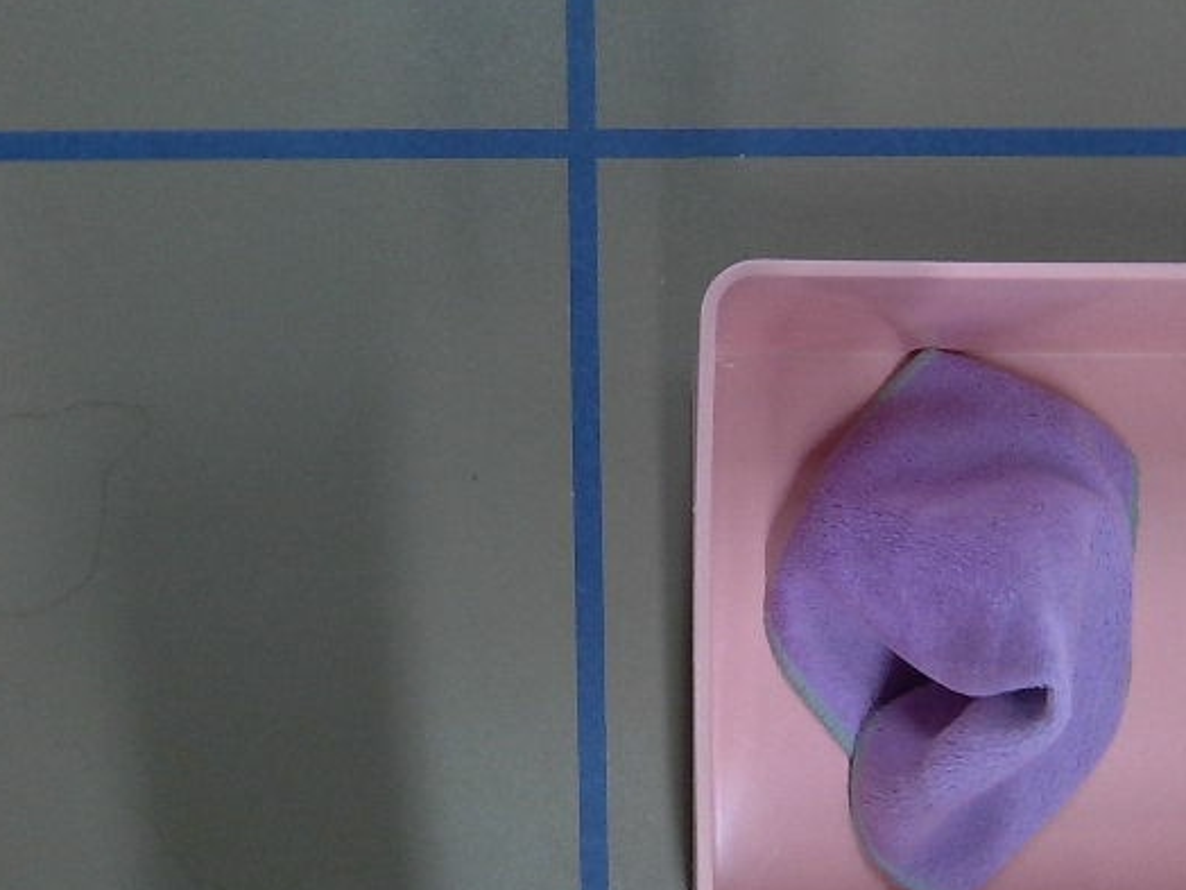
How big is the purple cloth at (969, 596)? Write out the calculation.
Actual span ≈ 16.5 cm
Endpoints: (855, 824), (1067, 401)
Span in pixels = √((1067 - 855)² + (824 - 401)²) = 473 px
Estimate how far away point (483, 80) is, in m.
0.371
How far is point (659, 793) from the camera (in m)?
0.380
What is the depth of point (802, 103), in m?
0.377
